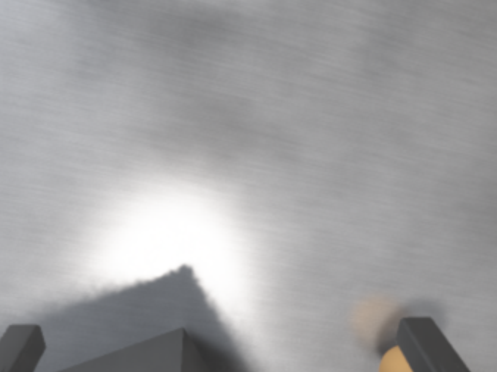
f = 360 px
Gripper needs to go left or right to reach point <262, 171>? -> Right.
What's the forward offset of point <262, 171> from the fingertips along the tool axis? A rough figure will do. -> 8 cm more.
